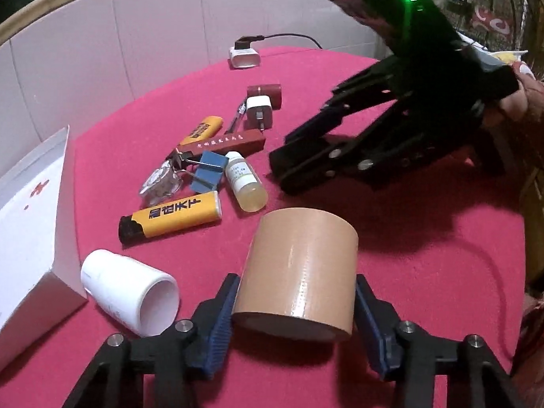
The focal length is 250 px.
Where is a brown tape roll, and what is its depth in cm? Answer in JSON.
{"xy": [296, 290], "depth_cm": 8.4}
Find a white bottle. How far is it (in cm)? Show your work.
Position in the image: (250, 192)
Edge pixels: (231, 187), (256, 174)
Size in pixels = √((256 - 231)² + (187 - 174)²) = 28 px
Physical size ≈ 1.8 cm
Depth = focal length × physical size / size in pixels = 250 × 1.8 / 28 = 16.1 cm
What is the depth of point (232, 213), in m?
0.164
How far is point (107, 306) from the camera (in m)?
0.091
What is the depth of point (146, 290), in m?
0.094
